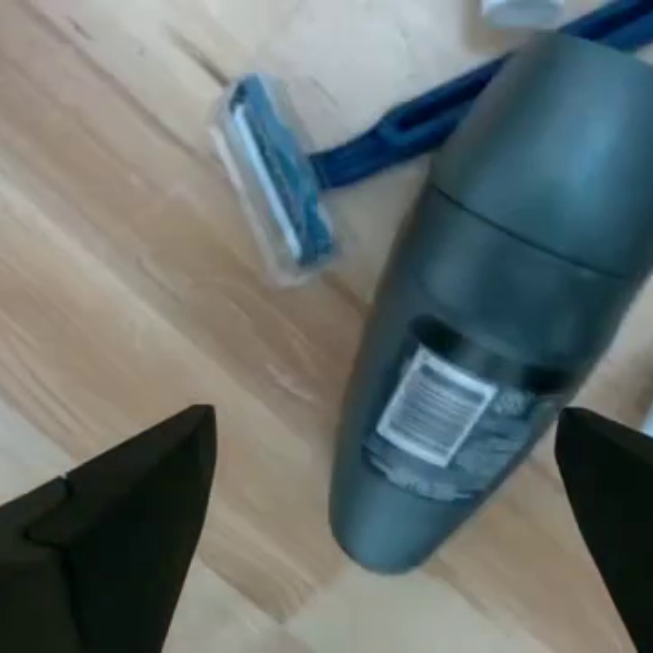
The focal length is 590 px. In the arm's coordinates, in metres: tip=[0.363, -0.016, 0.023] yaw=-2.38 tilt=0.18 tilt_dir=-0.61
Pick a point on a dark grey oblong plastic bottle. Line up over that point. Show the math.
Dark grey oblong plastic bottle: pixel (514, 292)
Where the gripper would land: (388, 419)
Error right in the picture ≈ 0.020 m
Error up in the picture ≈ 0.027 m
Picture right, in the arm's axes = (cos(yaw), sin(yaw)) = (cos(-2.38), sin(-2.38)) = (-0.724, -0.690)
Picture up, in the arm's axes = (-sin(yaw), cos(yaw)) = (0.690, -0.724)
Move = error right · picture right + error up · picture up = 0.020 · (-0.724, -0.690) + 0.027 · (0.690, -0.724) = (0.004, -0.033) m
Goal = tip + move = (0.363, -0.016) + (0.004, -0.033) = (0.367, -0.049) m
Length of the move = √(0.004² + (-0.033)²) = 0.033 m
Lined up before the move (within 0.02 m)? 0.033 ≥ 0.02, so no
